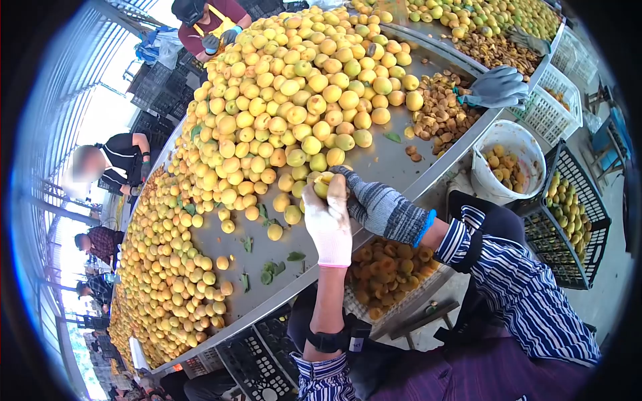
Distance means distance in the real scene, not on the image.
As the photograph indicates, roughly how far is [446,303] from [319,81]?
2.782 ft

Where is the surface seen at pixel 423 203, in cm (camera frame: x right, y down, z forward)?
(38.4, -1.4, 75.5)

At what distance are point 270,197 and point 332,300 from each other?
353 millimetres

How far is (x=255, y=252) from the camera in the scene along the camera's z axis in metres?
0.519

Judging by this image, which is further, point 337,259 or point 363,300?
point 363,300

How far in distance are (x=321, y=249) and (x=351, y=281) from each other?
485 mm

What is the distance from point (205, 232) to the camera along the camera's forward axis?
0.627 meters

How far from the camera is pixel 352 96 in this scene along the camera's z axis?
42.6 cm

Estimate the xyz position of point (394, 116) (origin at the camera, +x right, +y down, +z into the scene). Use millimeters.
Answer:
(172, -230, 462)

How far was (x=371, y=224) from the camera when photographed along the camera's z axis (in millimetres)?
268

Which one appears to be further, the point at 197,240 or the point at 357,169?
the point at 197,240

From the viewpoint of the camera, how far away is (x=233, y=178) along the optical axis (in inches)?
20.97

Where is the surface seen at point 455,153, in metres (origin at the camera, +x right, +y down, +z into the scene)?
(0.254, -0.105, 0.340)

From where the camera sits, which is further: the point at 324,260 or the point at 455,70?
the point at 455,70

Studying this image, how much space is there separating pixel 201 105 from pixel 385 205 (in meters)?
0.594

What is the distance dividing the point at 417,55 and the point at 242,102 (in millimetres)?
532

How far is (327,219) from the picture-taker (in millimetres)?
279

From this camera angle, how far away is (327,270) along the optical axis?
0.285 metres

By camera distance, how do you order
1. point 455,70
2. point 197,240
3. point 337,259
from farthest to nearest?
point 197,240 > point 455,70 > point 337,259

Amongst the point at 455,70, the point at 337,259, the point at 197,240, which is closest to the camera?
the point at 337,259

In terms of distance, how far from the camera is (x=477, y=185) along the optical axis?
0.594 metres

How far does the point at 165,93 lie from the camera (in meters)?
1.397

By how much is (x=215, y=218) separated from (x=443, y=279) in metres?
0.703
